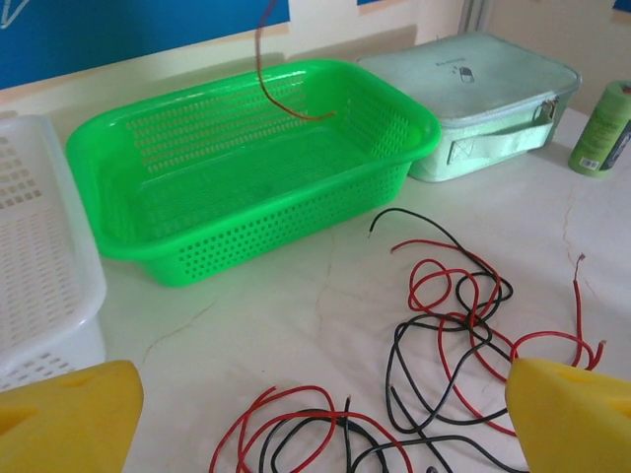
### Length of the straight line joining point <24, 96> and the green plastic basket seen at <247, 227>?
They're about 349mm apart.

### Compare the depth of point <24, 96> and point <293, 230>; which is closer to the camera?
Point <293, 230> is closer to the camera.

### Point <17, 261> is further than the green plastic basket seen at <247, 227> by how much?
It's 59mm farther away.

